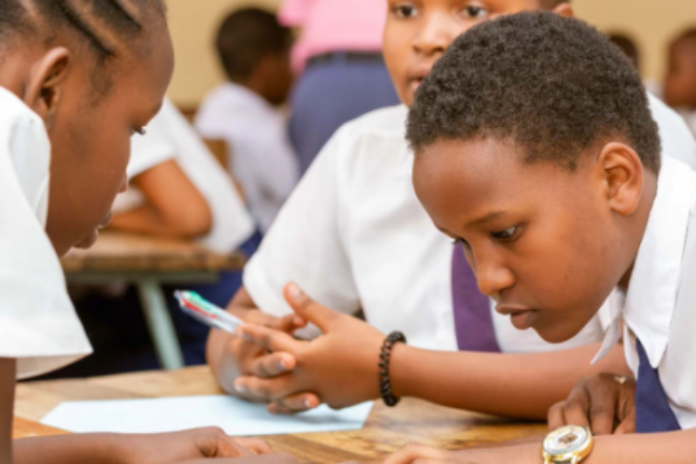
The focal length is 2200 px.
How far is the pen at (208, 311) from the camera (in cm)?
163.7
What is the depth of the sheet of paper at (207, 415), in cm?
159.8
